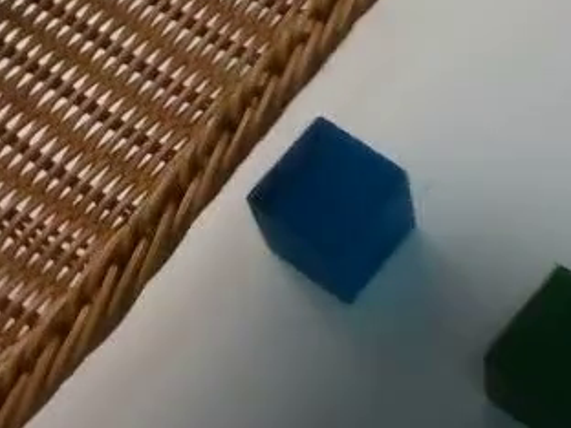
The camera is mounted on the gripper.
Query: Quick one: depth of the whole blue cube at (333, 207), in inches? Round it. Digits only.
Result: 18
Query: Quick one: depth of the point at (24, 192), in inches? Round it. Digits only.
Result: 16
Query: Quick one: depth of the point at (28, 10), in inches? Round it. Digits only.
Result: 17
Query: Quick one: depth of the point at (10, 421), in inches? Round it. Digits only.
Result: 11
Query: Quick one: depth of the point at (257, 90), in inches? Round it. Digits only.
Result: 13
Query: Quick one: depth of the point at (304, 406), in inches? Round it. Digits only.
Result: 19
